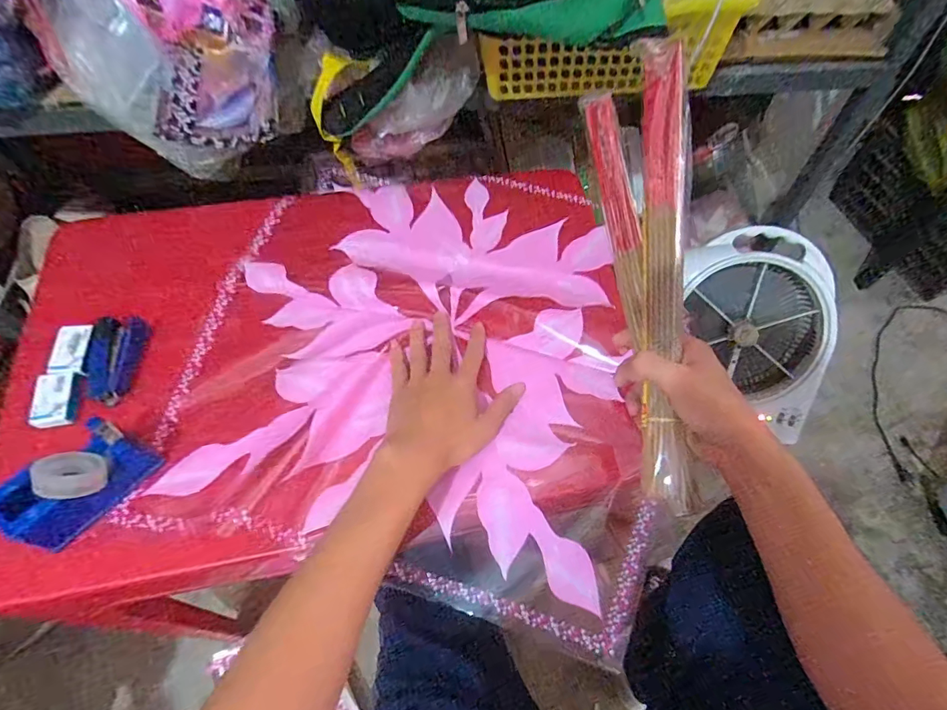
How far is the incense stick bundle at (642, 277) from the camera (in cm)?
39.7
